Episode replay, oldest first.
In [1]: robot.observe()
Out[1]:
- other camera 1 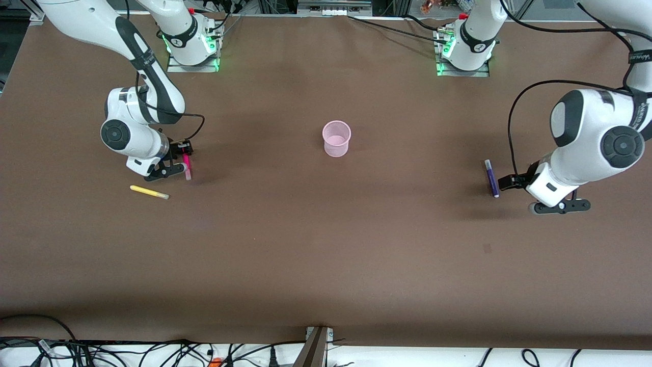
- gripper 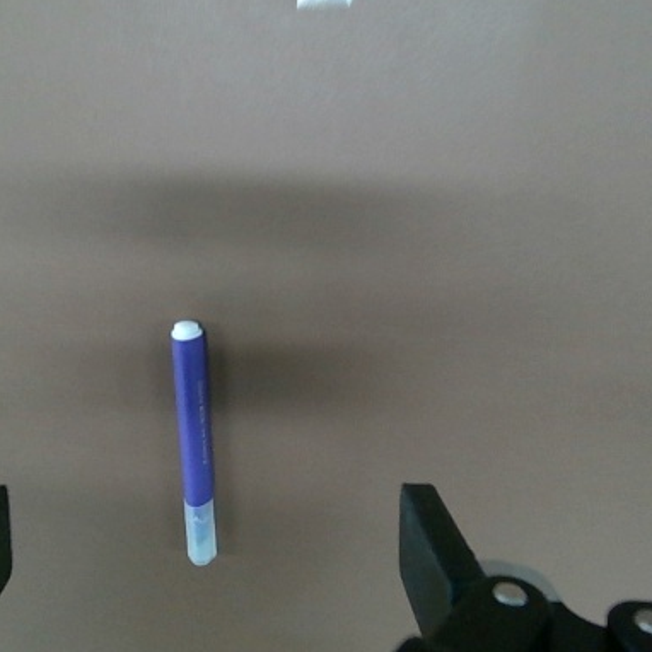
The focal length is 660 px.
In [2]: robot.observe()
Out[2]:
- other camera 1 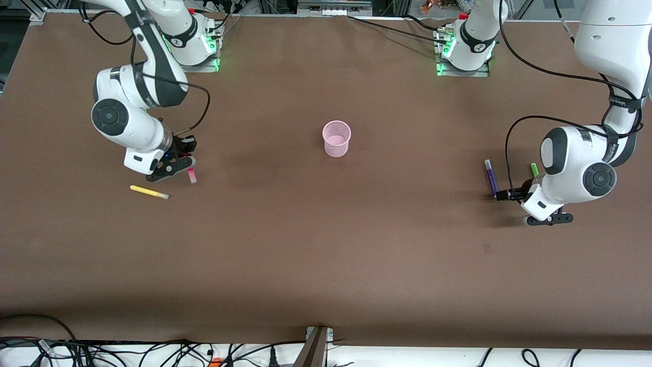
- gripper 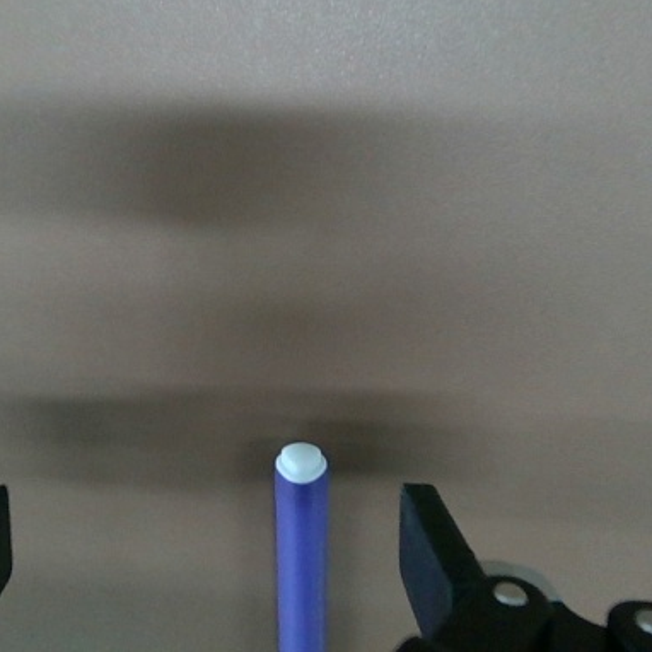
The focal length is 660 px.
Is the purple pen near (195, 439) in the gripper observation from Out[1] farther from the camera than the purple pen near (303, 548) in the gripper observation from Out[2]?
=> yes
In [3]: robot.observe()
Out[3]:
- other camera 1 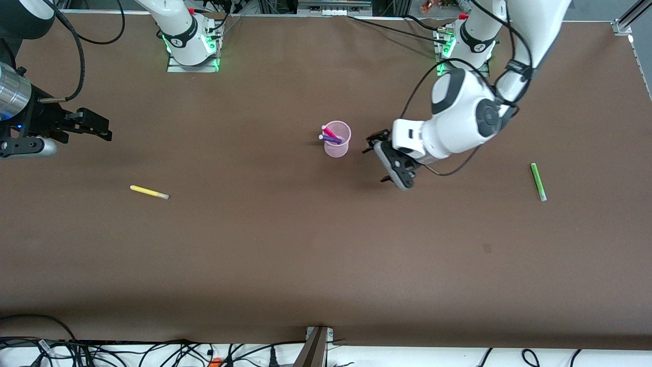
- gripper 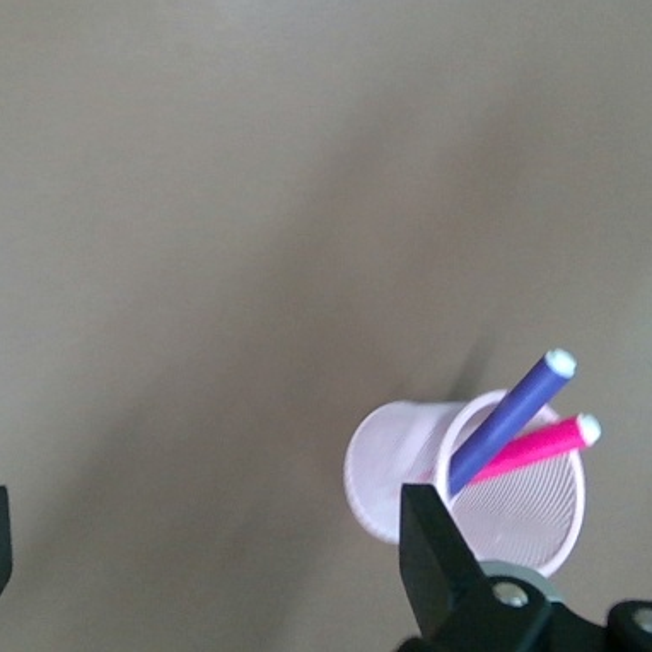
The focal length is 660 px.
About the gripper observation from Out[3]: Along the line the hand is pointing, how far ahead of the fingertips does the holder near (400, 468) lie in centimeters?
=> 19.9 centimeters
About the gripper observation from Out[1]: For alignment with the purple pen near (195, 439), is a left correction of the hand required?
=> yes
